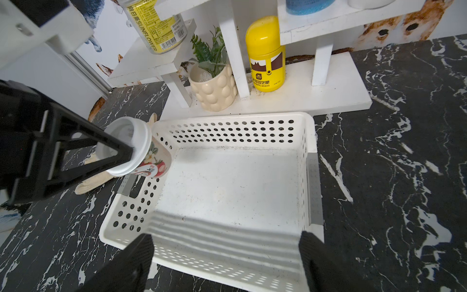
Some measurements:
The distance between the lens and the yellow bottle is 30 centimetres.
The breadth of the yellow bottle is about 7 centimetres.
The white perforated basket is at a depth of 31 centimetres.
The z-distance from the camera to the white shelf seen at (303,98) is 34 centimetres.
